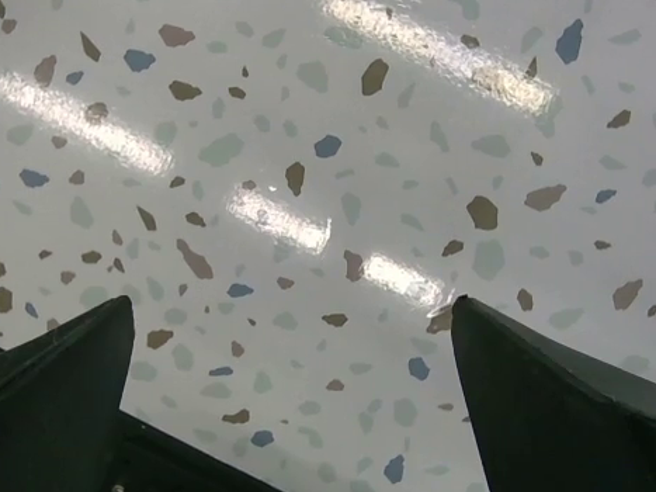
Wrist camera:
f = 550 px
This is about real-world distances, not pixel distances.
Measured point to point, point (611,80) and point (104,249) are 0.309 m apart.
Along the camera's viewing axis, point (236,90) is 0.315 m out.
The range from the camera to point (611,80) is 0.297 m.
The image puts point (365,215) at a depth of 0.326 m.
